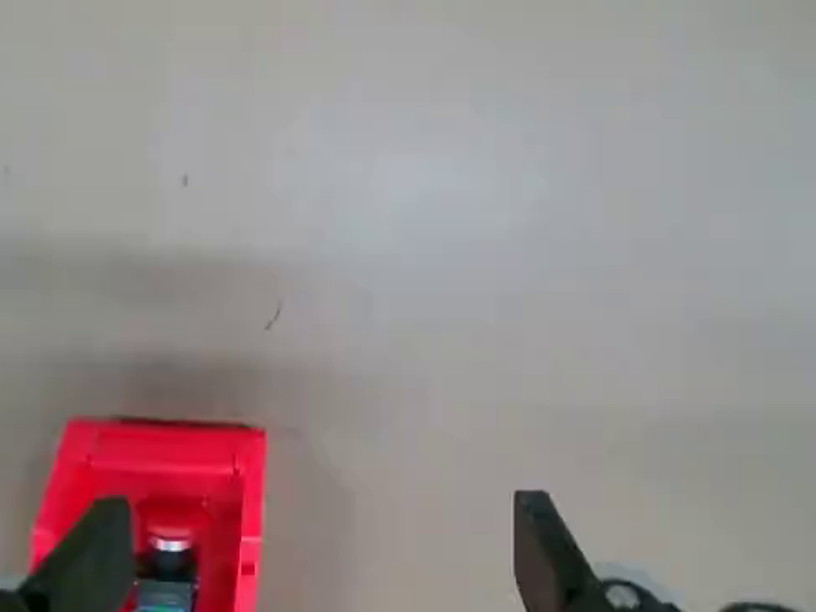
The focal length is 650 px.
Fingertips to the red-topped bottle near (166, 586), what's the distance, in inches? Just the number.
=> 11.7
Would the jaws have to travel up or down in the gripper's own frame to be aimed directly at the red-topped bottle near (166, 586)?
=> down
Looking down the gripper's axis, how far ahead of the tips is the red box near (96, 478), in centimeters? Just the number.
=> 20.2
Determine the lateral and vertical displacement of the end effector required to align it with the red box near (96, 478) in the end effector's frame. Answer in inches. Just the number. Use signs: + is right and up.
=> [-5.7, -3.5]
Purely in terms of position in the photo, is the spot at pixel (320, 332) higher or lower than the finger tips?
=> higher
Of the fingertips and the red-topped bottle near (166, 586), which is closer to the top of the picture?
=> the fingertips
